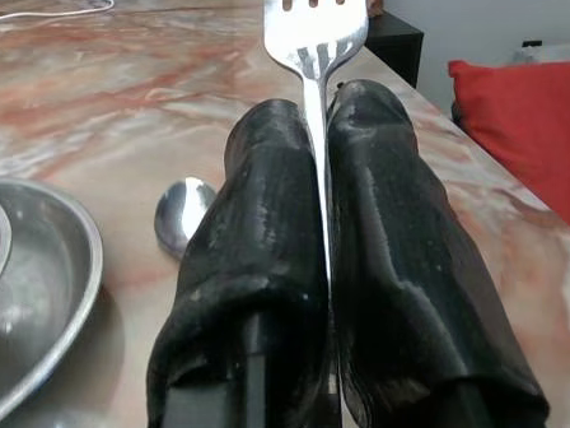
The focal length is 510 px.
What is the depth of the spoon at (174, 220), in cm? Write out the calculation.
Actual size ≈ 4.8 cm
Edge pixels: (160, 246), (198, 178)
Size in pixels = √((198 − 160)² + (246 − 178)²) = 78 px
Distance from the camera = focal length × actual size ÷ size in pixels = 510 × 4.8 ÷ 78 = 31.4 cm
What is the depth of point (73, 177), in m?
0.364
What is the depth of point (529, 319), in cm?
26.2
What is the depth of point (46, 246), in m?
0.262
